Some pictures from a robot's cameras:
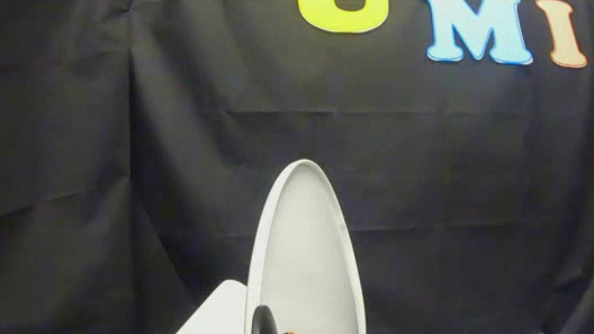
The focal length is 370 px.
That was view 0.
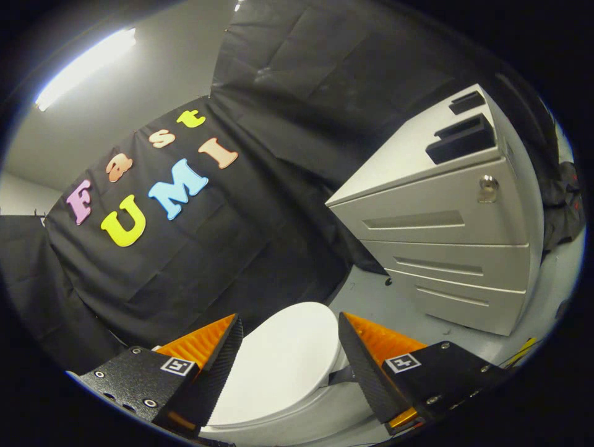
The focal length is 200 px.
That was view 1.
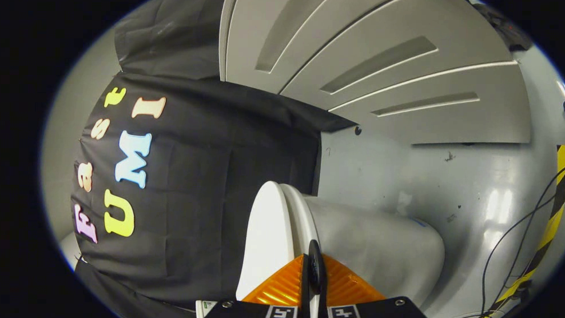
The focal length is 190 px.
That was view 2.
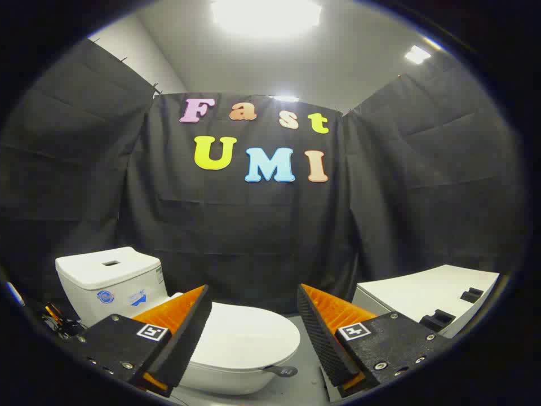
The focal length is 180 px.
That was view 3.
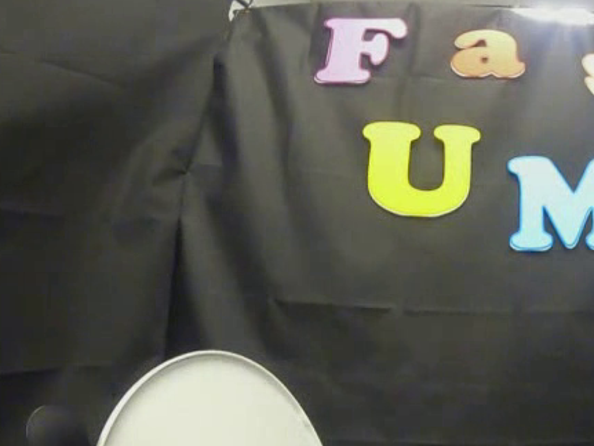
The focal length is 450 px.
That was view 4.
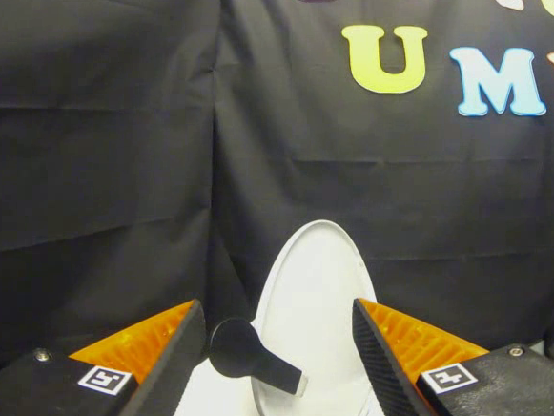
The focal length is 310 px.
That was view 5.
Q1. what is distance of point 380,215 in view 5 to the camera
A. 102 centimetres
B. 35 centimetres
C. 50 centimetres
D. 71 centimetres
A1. A

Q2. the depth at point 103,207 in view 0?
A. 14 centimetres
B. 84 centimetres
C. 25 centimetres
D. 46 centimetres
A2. B

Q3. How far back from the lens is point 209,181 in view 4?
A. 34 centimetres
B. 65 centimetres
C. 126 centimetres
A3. C

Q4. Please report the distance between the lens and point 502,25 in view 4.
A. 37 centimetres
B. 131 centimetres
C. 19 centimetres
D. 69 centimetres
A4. B

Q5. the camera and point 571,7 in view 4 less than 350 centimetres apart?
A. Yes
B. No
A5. A

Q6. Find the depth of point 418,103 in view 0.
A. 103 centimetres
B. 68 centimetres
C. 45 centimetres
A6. A

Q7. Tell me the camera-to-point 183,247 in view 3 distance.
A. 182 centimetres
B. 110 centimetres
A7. B

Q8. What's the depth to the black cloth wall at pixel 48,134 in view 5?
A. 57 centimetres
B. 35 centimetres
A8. A

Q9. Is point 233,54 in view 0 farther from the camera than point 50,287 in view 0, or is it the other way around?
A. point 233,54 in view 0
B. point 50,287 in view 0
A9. A

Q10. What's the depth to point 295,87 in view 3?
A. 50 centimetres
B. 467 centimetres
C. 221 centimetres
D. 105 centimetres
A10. C

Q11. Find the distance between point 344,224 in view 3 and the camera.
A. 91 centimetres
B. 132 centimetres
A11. B

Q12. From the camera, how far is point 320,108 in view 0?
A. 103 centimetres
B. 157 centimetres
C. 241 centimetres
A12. A

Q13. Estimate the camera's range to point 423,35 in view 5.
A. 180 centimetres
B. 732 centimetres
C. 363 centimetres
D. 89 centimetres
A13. D

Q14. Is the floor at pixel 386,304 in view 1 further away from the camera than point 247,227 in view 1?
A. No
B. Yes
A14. A

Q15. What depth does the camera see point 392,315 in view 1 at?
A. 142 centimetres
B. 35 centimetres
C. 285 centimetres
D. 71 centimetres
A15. D

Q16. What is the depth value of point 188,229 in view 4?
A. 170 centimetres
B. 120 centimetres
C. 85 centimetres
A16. B

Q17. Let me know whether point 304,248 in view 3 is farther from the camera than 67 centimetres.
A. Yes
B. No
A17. A

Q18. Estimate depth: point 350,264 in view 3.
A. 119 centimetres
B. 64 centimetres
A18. A

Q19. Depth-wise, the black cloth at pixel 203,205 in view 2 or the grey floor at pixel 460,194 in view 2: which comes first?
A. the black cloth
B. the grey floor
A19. B

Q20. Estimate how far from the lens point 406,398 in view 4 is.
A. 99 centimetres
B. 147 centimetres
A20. A

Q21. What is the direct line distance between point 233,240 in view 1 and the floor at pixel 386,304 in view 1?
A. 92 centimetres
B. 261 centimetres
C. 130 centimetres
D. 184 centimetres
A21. A

